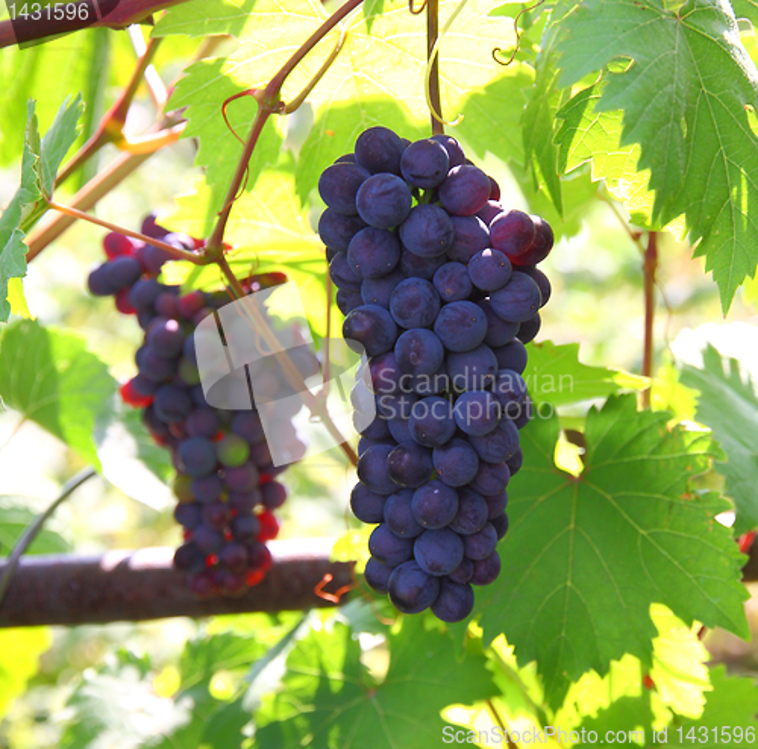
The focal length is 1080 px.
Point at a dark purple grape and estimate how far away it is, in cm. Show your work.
Position in the image: (384, 200)
Endpoints: (357, 205), (411, 196)
Size in the image = sqrt((411 - 357)^2 + (205 - 196)^2) = 55 px
Real size ≈ 1.6 cm
Depth = focal length * real size / size in the image = 1080 * 1.6 / 55 = 31.4 cm
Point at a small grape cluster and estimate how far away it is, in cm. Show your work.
Position in the image: (432, 355)
Endpoints: (423, 141), (446, 619)
Size in the image = sqrt((446 - 423)^2 + (619 - 141)^2) = 479 px
Real size ≈ 14.3 cm
Depth = focal length * real size / size in the image = 1080 * 14.3 / 479 = 32.2 cm
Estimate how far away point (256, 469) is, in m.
0.486
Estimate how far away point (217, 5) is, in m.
0.395
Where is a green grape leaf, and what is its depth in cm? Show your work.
Position in the image: (611, 548)
Endpoints: (538, 669), (681, 429)
Size in the image = sqrt((681 - 538)^2 + (669 - 429)^2) = 279 px
Real size ≈ 11.1 cm
Depth = focal length * real size / size in the image = 1080 * 11.1 / 279 = 43.0 cm
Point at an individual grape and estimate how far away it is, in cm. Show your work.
Position in the image: (426, 231)
Endpoints: (411, 209), (443, 253)
Size in the image = sqrt((443 - 411)^2 + (253 - 209)^2) = 54 px
Real size ≈ 1.6 cm
Depth = focal length * real size / size in the image = 1080 * 1.6 / 54 = 32.0 cm
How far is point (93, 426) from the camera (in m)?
0.538
